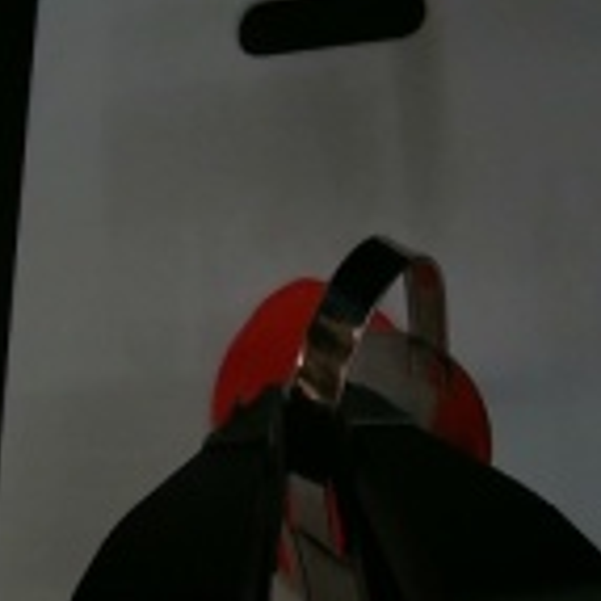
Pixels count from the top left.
Ranking pixel (x=367, y=460) and the white cutting board seen at (x=157, y=220) by depth, the farther comes out as the white cutting board seen at (x=157, y=220).
The real-world distance between the white cutting board seen at (x=157, y=220) and pixel (x=35, y=523) is approximately 4.2 inches.
The distance from the camera to pixel (x=224, y=531) is 3.3 inches.
The depth of pixel (x=556, y=401) is 9.6 inches.
Along the camera's viewing axis, pixel (x=174, y=203) is 11.3 inches out.
Pixel (x=35, y=523) is at a depth of 10.0 inches.
The estimated distance from pixel (x=174, y=203) to pixel (x=86, y=359) is 2.5 inches.
